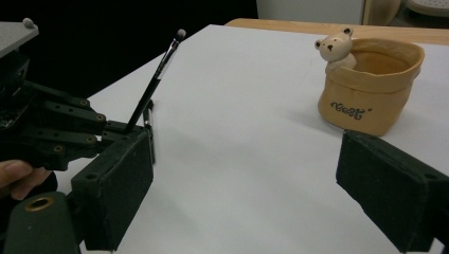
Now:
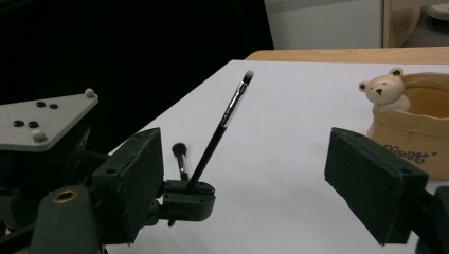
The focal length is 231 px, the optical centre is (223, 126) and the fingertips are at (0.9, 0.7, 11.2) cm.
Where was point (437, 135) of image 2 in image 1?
[373, 92]
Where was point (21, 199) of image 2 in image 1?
out of view
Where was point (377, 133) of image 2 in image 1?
[327, 92]
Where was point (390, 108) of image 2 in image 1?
[338, 65]
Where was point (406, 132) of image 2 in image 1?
[349, 89]
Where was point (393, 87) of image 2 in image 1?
[342, 44]
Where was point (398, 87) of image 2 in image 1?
[346, 44]
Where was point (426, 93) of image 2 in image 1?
[374, 59]
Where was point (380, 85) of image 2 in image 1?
[332, 41]
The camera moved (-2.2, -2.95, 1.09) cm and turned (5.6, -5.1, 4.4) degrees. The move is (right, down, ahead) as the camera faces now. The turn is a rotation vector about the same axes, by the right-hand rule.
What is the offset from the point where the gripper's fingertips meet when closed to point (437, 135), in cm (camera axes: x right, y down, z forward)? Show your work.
In image 1: (373, 92)
Lens distortion: small
Corrected for the turn = (373, 92) rotated by (-5.6, 5.1, -4.4) degrees = (400, 101)
Shift in x = 400 - 437 = -37 px
Pixels from centre = 400 - 223 = 177 px
Depth = (focal length × move right - pixels from centre × move ahead) / shift = (231 × (-2.2) - 177 × 1.09) / (-37) = (-508.2 - 192.93) / (-37) = -701.13 / (-37) = 18.9 cm
Right of the camera ≈ 17.7 cm
Down from the camera ≈ 0.8 cm
From the fingertips = (right, down, depth) - fingertips = (17.7, 0.8, 18.9) - (0.9, 0.7, 11.2) = (16.8, 0.1, 7.7) cm
Between the fingers? no
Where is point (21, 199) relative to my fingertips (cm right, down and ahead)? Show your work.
In image 1: out of view, so can't triangulate
Depth by eye ≈ 13.2 cm
Right of the camera ≈ -11.7 cm
Down from the camera ≈ 4.2 cm
From the fingertips = (right, down, depth) - fingertips = (-11.7, 4.2, 13.2) - (0.9, 0.7, 11.2) = (-12.6, 3.5, 2.0) cm
Between the fingers? no
